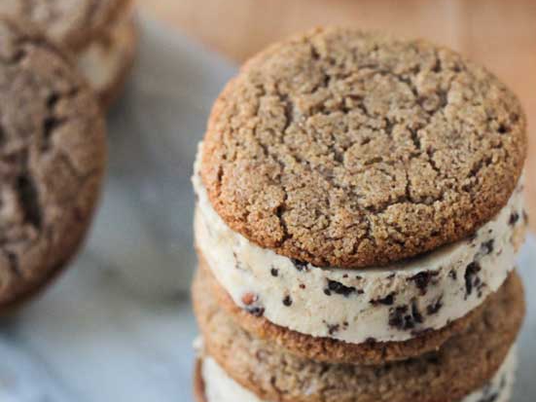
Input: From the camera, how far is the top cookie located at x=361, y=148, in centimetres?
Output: 40.7 centimetres
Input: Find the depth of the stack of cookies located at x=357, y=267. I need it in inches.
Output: 15.5 inches
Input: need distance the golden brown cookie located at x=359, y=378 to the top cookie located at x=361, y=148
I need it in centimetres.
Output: 5.4 centimetres
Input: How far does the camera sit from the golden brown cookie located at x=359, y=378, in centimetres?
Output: 42.3 centimetres
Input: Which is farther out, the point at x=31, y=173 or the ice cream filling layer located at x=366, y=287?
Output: The point at x=31, y=173
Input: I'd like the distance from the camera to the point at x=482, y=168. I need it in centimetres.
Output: 40.3 centimetres
